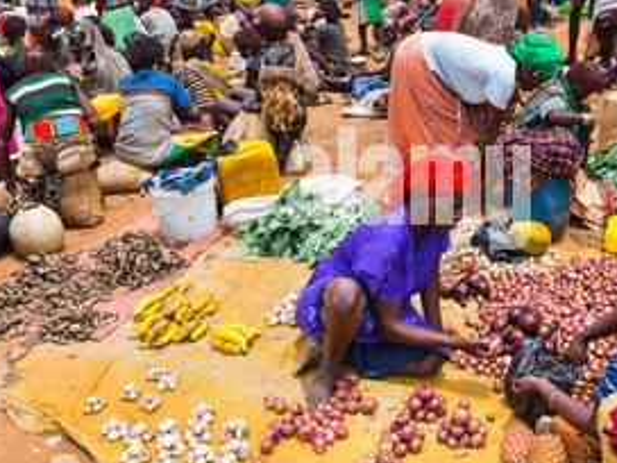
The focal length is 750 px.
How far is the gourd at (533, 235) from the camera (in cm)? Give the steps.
Edge pixels: (509, 234), (551, 234)
Physical size: about 25.0 cm
Size in the image = 551 - 509 = 42 px
Distance = focal length * physical size / size in the image = 750 * 25.0 / 42 = 446.4 cm
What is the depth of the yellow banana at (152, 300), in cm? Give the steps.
Edge pixels: (132, 313), (176, 284)
Physical size: about 27.6 cm
Size in the image = sqrt((176 - 132)^2 + (313 - 284)^2) = 53 px
Distance = focal length * physical size / size in the image = 750 * 27.6 / 53 = 390.6 cm
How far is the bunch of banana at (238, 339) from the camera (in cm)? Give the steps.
Edge pixels: (209, 332), (258, 338)
Physical size: about 23.8 cm
Size in the image = sqrt((258 - 209)^2 + (338 - 332)^2) = 49 px
Distance = focal length * physical size / size in the image = 750 * 23.8 / 49 = 364.3 cm
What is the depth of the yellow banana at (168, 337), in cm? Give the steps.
Edge pixels: (176, 323), (155, 348)
Physical size: about 16.1 cm
Size in the image = sqrt((176 - 155)^2 + (348 - 323)^2) = 33 px
Distance = focal length * physical size / size in the image = 750 * 16.1 / 33 = 365.9 cm
